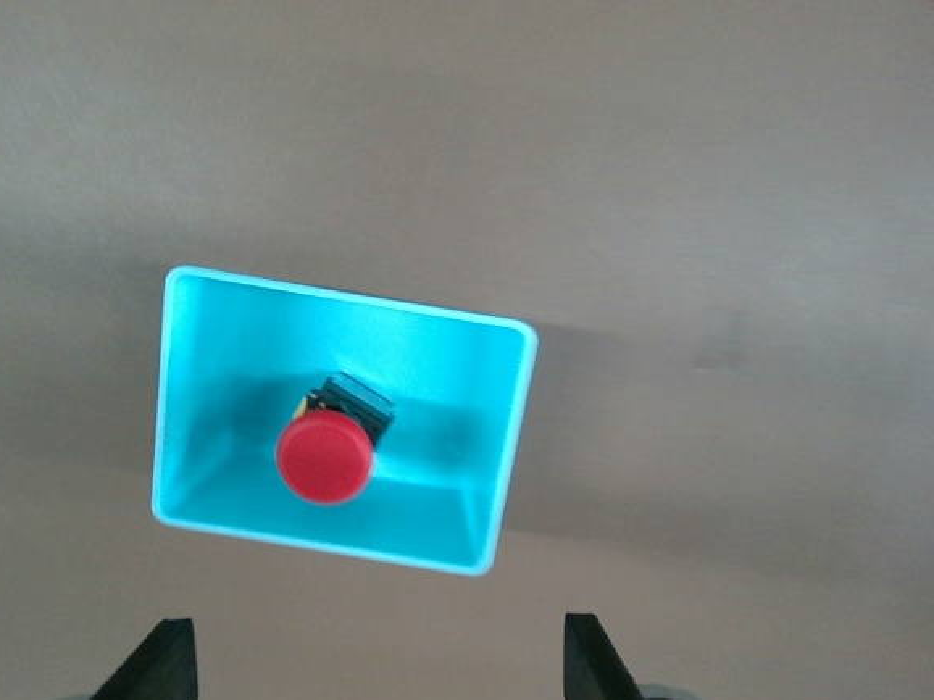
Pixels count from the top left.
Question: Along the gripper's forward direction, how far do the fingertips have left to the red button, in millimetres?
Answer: 82

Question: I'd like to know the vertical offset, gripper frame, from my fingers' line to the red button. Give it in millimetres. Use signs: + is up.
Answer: 31

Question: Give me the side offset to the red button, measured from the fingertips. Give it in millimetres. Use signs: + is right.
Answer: -27

